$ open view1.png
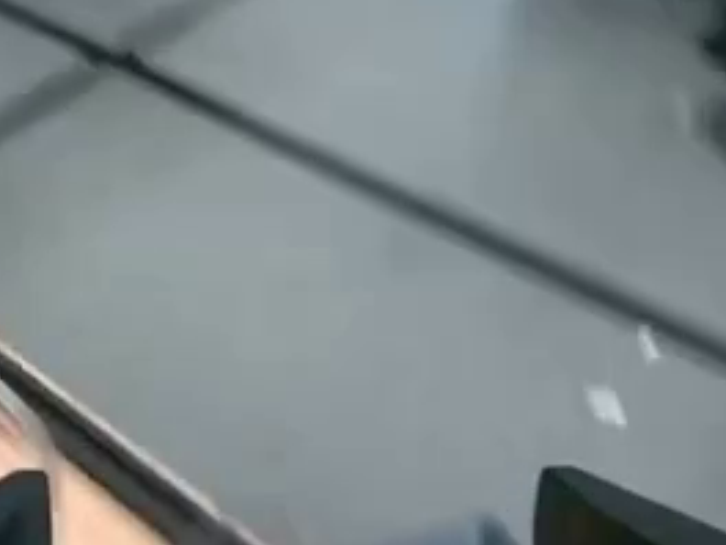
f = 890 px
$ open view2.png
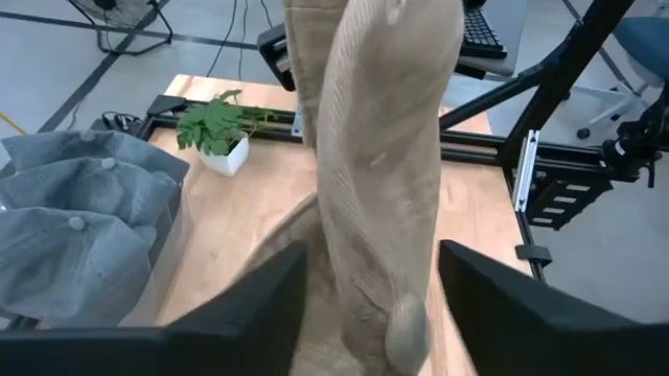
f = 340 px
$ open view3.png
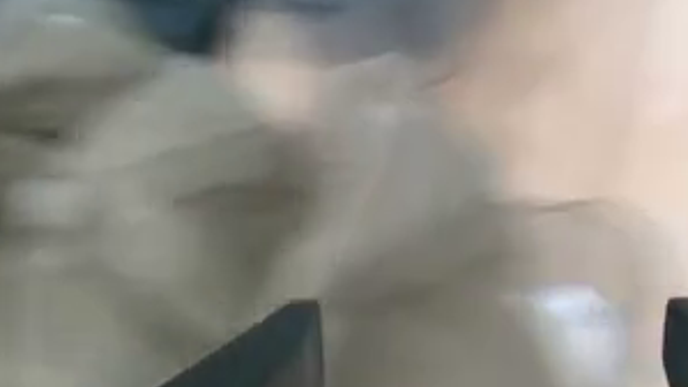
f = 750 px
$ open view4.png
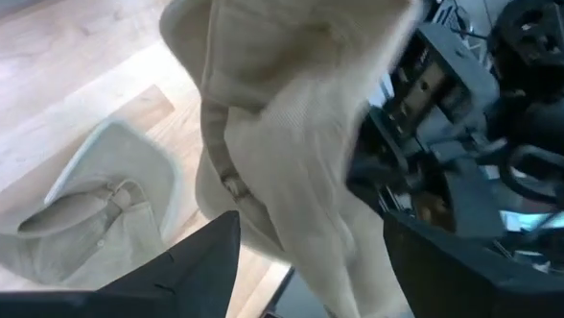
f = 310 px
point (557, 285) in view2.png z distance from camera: 1.47 metres
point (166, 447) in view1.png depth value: 1.42 metres
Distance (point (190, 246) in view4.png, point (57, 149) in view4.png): 0.39 metres
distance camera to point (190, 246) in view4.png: 0.08 metres
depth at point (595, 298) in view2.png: 1.45 metres
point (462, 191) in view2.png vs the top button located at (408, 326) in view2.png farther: point (462, 191) in view2.png
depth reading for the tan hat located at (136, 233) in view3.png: 0.23 metres
